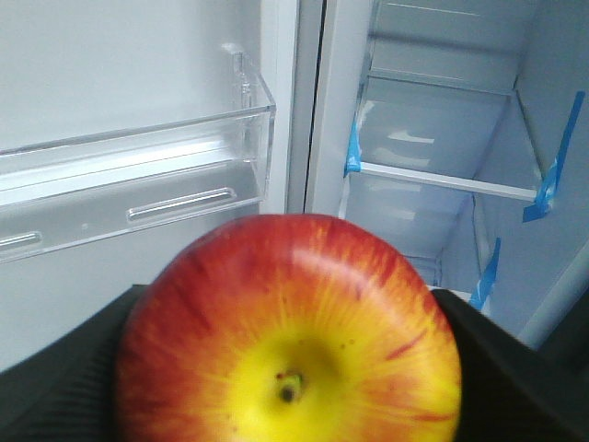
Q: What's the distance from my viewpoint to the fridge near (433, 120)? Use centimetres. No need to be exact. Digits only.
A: 92
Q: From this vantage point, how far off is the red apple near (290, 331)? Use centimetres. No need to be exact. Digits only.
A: 9
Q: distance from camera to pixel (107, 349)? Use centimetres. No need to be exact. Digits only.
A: 9
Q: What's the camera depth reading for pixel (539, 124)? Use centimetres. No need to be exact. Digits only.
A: 71
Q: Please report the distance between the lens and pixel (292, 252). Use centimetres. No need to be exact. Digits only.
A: 9
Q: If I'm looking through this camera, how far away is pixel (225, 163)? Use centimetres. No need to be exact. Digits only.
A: 36
